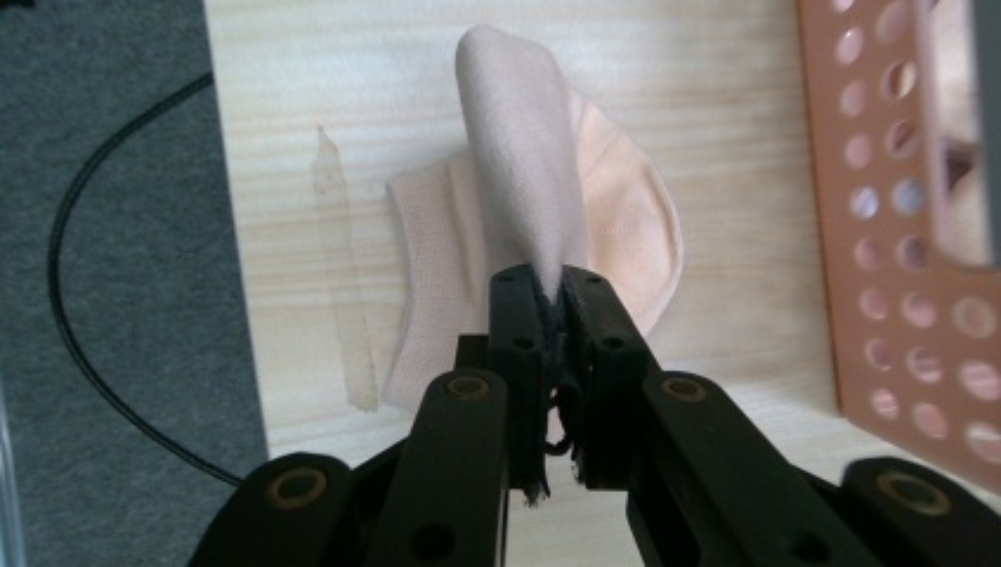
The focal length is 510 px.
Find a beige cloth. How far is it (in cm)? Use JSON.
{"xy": [579, 223], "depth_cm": 13.5}
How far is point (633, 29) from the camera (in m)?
0.165
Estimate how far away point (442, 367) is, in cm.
16.6
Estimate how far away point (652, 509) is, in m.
0.072
